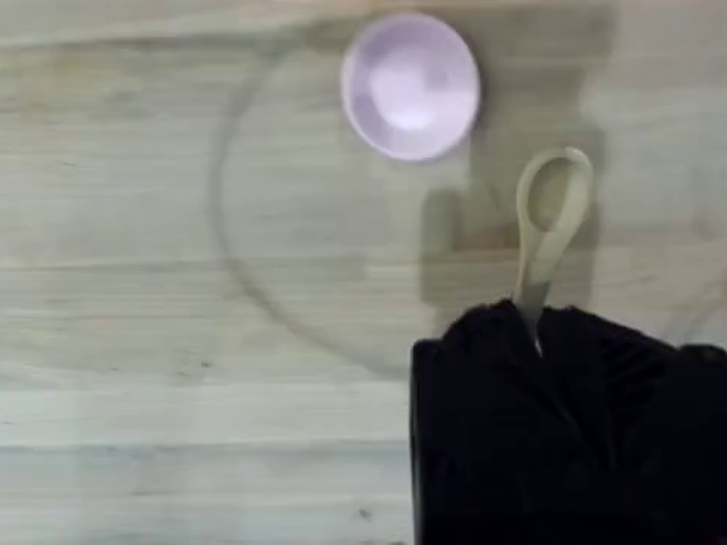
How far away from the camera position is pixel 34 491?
0.44m

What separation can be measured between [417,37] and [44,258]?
28.5 cm

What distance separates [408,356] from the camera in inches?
14.89

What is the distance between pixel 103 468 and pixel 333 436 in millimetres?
179

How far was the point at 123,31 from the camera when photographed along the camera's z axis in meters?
0.34

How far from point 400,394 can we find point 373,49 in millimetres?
226

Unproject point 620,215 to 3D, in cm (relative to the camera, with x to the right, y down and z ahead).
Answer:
(16.1, -3.6, 33.5)

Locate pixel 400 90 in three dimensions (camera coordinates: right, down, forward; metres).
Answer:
(0.022, -0.107, 0.325)

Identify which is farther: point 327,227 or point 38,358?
point 38,358

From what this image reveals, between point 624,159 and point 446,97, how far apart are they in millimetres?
116

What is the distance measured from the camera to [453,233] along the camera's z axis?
1.152ft

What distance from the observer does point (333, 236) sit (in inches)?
14.22

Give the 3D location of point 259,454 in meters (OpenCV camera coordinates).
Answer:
(-0.076, 0.135, 0.413)

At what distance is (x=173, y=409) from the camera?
1.346ft

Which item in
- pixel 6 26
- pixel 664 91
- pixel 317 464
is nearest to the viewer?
pixel 664 91

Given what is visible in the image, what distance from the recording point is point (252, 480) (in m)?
0.42

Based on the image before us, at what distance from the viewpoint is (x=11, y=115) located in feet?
1.19

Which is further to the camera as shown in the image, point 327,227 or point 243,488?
point 243,488

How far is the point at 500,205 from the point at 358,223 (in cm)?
9.1

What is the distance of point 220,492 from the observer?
0.43 m

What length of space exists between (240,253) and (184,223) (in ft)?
0.13

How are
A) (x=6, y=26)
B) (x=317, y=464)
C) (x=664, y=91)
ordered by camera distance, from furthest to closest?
1. (x=317, y=464)
2. (x=6, y=26)
3. (x=664, y=91)
